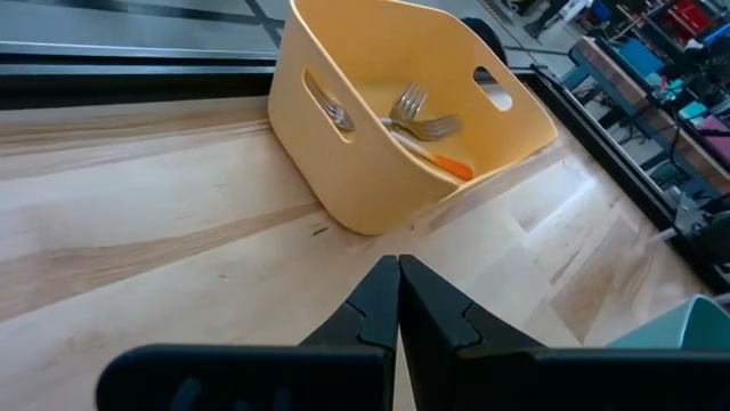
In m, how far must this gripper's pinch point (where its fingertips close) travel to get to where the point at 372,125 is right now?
0.079

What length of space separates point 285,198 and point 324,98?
0.061 m

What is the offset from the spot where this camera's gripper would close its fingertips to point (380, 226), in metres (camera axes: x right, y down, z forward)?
(-0.003, -0.009, 0.108)

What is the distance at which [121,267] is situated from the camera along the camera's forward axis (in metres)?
0.150

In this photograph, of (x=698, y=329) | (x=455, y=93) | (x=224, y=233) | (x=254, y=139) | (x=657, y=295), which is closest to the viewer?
(x=224, y=233)

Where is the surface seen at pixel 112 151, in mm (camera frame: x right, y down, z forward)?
(-122, -28, 175)

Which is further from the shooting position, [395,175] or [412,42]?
[412,42]

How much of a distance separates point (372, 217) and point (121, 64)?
158mm

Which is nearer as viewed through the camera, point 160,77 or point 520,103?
point 160,77

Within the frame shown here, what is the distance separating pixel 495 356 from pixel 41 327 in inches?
6.05

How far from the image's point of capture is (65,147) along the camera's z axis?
0.538 feet

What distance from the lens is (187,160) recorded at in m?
0.194

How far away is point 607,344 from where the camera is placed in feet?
0.999

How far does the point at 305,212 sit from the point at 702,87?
168.7cm

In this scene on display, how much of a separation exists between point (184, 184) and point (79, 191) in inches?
1.68

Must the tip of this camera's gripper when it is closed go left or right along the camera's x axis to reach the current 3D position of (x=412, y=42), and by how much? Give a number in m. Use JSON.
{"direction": "right", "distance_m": 0.028}

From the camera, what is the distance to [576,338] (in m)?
0.287

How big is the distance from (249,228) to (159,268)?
4.7 cm

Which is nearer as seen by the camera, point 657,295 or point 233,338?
point 233,338

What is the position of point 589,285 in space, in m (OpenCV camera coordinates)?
(0.207, 0.072, 0.343)

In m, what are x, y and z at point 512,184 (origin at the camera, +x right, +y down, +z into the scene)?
(0.149, -0.025, 0.377)

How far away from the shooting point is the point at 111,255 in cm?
15.1

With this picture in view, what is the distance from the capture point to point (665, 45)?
1.771 metres

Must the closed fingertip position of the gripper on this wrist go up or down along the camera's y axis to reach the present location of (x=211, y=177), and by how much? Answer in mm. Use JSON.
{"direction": "up", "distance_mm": 36}

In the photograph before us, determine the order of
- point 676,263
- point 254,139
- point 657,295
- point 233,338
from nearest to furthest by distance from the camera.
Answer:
point 233,338, point 254,139, point 657,295, point 676,263

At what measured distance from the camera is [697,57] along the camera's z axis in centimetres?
144.7

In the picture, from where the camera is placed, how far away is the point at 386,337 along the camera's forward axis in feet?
0.198
